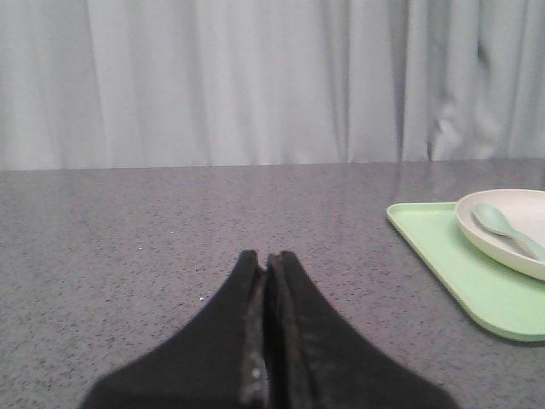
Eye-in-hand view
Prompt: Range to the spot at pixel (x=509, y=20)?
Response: 74.2 cm

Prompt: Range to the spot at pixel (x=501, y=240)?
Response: 48.9 cm

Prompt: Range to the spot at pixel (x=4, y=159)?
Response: 75.3 cm

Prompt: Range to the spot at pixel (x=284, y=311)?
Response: 8.9 cm

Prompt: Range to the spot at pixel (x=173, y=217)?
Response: 56.1 cm

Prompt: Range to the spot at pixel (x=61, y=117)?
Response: 73.4 cm

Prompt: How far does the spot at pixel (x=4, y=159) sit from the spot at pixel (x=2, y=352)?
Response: 53.8 cm

